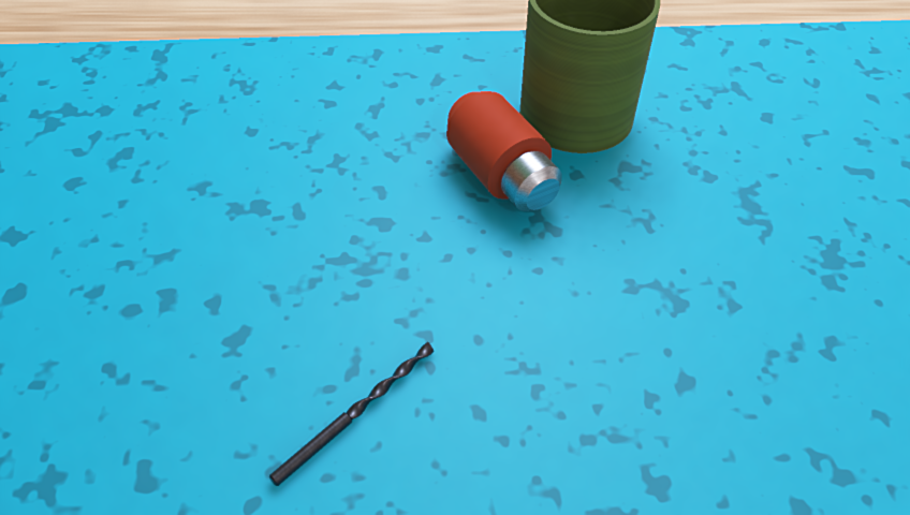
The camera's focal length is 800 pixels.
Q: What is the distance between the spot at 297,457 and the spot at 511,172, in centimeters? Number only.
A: 11.3
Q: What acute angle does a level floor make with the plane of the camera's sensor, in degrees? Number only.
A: 41
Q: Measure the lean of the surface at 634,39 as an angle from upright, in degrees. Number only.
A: 0
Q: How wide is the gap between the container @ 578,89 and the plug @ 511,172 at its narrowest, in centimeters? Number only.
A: 0.9
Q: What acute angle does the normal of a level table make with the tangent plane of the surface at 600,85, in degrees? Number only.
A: 0
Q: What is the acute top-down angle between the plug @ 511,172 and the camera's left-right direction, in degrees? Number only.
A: 60
